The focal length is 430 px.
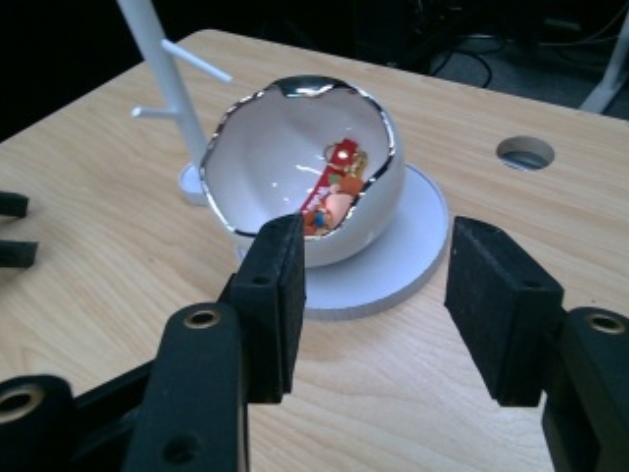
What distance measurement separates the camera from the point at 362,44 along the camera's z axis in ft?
5.35

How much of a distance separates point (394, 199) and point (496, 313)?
0.20 m

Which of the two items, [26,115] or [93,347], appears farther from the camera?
[26,115]

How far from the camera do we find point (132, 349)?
1.020 feet

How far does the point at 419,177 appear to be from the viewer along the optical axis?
0.35 meters

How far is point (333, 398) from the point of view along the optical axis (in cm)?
25.9

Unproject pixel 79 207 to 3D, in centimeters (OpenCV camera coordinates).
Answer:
(-22.8, -2.8, 43.2)

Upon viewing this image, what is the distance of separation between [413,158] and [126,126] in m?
0.34

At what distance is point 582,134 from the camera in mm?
372

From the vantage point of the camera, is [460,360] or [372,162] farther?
[372,162]

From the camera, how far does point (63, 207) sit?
436 mm

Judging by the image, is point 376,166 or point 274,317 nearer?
point 274,317

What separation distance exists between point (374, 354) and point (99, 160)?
38.0 centimetres

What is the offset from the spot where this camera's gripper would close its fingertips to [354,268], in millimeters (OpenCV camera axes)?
(13, 17, 192)

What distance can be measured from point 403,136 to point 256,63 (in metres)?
0.27

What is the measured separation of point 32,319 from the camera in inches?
13.68

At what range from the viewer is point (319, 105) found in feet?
1.05

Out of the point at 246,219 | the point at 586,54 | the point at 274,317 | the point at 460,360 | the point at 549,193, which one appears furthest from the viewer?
the point at 586,54

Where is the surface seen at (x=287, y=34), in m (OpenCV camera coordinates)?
(-0.091, -0.711, 1.512)

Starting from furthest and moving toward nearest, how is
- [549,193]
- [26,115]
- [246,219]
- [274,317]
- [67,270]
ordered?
[26,115] > [67,270] > [549,193] > [246,219] > [274,317]

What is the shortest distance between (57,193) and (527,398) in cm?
48.9

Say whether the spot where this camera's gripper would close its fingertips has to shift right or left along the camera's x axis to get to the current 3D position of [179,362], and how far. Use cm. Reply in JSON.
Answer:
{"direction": "left", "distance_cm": 3.5}

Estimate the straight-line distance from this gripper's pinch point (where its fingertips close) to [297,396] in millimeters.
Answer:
180

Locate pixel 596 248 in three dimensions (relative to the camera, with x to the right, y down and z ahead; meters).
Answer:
(0.202, 0.009, 0.292)

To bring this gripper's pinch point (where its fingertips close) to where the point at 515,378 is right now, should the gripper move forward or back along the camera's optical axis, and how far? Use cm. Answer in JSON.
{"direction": "back", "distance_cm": 3.6}

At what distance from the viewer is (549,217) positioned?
318mm

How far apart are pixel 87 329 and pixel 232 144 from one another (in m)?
0.18
